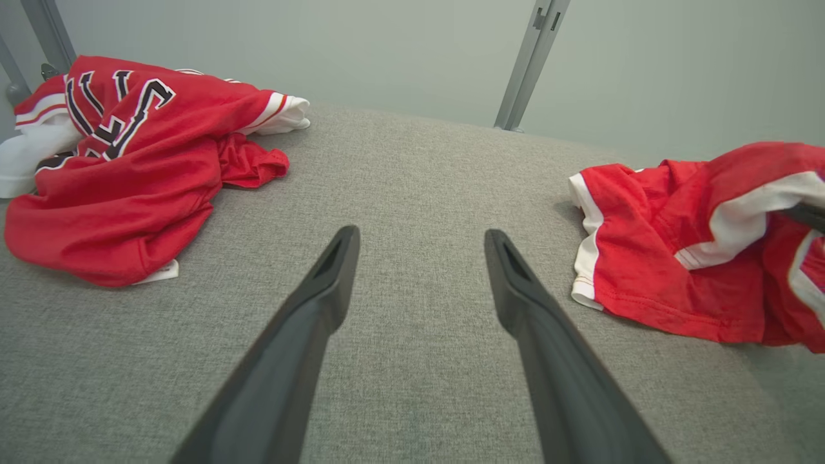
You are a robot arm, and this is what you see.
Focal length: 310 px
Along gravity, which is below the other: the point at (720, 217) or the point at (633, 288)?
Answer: point at (633, 288)
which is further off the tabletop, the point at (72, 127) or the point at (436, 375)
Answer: point at (72, 127)
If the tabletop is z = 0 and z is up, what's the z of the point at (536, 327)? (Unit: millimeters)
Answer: 121
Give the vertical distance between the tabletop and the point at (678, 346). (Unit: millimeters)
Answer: 0
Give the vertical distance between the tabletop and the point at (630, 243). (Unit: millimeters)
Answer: 30
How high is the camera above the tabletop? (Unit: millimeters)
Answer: 183
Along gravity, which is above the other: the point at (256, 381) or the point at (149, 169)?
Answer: point at (256, 381)
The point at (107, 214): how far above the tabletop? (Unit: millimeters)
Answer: 26
